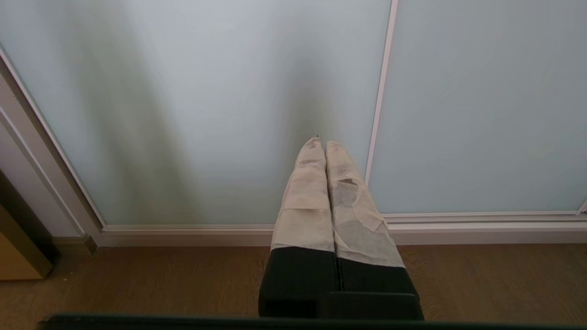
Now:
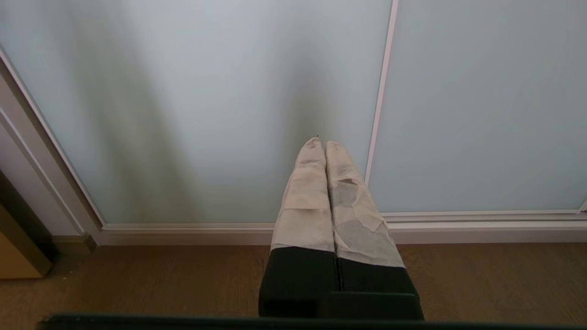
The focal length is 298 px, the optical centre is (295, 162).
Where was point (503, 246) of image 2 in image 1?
[503, 247]
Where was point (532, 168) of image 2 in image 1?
[531, 169]
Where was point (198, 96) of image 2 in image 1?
[199, 97]
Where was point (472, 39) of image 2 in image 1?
[471, 40]
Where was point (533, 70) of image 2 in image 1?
[532, 71]
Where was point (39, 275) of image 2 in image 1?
[40, 276]
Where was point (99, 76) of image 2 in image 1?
[100, 78]
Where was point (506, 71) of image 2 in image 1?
[506, 72]
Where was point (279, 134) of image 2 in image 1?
[279, 136]
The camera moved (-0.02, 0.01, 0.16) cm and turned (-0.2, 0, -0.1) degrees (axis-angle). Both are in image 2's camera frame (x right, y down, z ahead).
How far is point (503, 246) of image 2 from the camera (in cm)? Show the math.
In image 1: (503, 247)
Lens distortion: small
Without the rotation = (503, 247) rotated by (0.2, 0, 0.1) degrees = (503, 246)
Disparity in x = 503 - 503 = 0 px, too small to triangulate
Estimated depth ≈ 95.4 cm
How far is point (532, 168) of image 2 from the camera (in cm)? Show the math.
In image 1: (531, 169)
Lens distortion: small
Without the rotation = (531, 169) rotated by (0.2, 0, 0.1) degrees = (531, 168)
Disparity in x = 531 - 532 = -1 px, too small to triangulate
Estimated depth ≈ 82.5 cm
